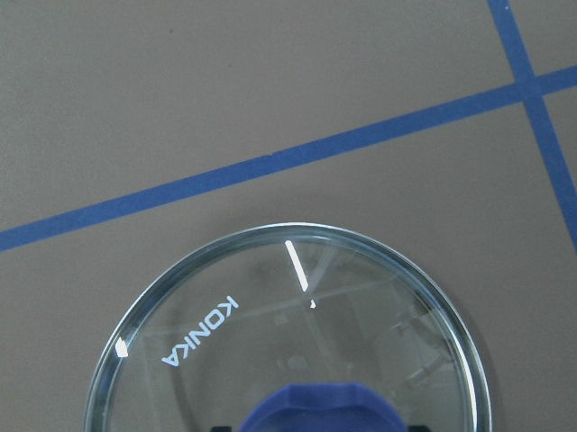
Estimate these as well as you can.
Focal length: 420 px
the surface at (572, 192) to the surface at (535, 330) dist:
69 mm
camera range to the surface at (288, 350):
199 mm
depth reading for the surface at (191, 311):
203 mm
the surface at (451, 150) distance from lens:
205 mm
depth reading for the surface at (199, 80):
215 mm
distance from camera to the surface at (572, 192):
200 mm
the surface at (433, 213) camera range:
203 mm
